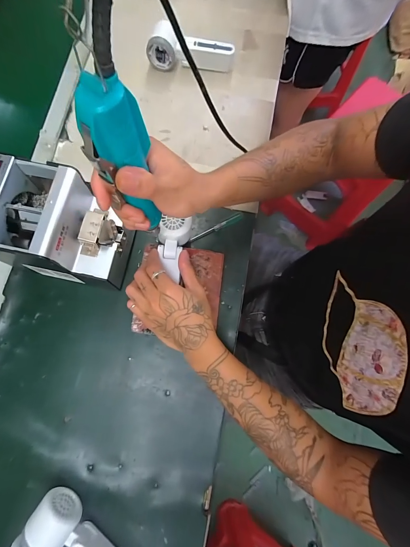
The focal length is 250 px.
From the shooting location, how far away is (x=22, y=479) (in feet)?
1.08

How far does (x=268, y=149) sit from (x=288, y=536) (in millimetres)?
1382

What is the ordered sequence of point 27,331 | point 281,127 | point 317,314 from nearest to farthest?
point 27,331, point 317,314, point 281,127

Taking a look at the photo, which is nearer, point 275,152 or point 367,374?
point 367,374

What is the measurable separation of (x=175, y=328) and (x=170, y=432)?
180 mm

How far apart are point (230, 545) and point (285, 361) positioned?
2.601 ft

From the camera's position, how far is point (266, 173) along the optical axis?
344 millimetres

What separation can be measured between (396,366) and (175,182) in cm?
27.4

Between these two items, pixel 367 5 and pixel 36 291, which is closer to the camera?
pixel 36 291

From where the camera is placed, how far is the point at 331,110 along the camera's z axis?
54.56 inches

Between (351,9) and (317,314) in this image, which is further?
(351,9)

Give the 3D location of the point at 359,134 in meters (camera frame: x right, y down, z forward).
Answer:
(0.186, -0.168, 0.340)

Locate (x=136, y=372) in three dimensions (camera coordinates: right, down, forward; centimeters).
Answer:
(-11.5, 16.4, 39.0)

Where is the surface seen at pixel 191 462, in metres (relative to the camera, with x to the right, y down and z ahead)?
(-0.022, 0.286, 0.359)

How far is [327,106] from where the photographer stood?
1.36 meters

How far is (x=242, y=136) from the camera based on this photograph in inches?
20.61

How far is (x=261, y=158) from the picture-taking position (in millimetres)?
343

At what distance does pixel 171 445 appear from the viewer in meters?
0.36

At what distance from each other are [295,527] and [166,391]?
1.11m

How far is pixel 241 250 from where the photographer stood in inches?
18.38

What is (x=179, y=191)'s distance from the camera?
25.7 centimetres

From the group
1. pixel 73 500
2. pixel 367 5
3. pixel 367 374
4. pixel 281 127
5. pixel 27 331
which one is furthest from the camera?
pixel 281 127

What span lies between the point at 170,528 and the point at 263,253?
1.726 ft
